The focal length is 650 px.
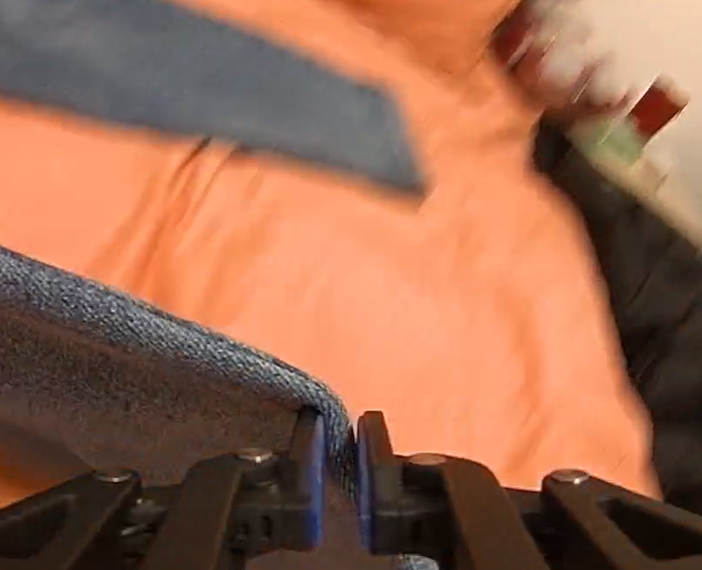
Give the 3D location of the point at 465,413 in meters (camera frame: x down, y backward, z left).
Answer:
(0.108, -0.533, -0.096)

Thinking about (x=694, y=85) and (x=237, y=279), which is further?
(x=694, y=85)

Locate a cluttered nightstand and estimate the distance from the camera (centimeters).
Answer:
[609,94], 96.6 centimeters

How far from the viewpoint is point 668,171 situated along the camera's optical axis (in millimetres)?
1393

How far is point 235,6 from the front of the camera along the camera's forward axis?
0.720m

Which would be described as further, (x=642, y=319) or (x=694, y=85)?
(x=694, y=85)

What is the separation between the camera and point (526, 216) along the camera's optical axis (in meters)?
0.800

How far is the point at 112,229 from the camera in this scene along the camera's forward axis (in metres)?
0.452

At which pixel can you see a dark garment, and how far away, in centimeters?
(679, 330), 99.8 centimeters

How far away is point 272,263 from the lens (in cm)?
51.6

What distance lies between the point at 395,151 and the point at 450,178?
92 mm

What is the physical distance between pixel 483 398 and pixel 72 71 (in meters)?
0.460

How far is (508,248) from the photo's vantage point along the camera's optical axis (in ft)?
2.390

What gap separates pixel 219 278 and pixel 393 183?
24.8 cm

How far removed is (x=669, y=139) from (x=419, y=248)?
1.160 meters

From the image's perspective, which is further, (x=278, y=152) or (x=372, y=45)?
(x=372, y=45)

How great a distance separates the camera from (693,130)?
4.746 feet

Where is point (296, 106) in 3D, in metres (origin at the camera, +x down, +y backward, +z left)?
(-0.181, -0.644, 0.056)

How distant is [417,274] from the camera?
606 mm
